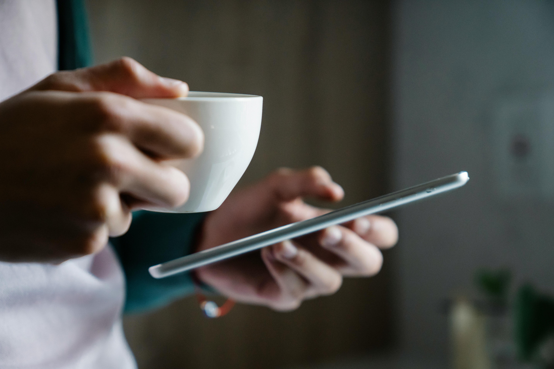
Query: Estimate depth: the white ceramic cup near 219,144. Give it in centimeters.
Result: 30.3 cm, roughly.
